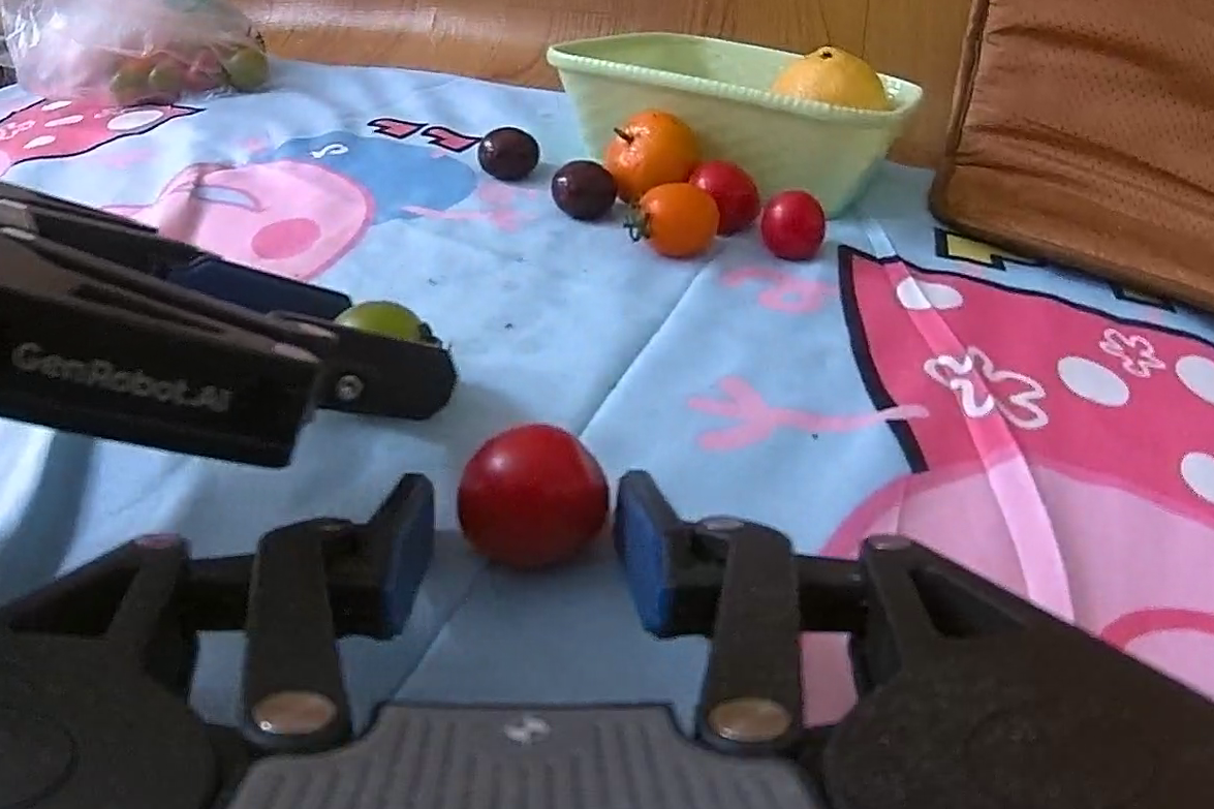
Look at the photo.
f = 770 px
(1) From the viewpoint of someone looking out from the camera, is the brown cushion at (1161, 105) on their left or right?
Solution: right
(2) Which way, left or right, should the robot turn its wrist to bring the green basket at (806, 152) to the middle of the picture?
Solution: right
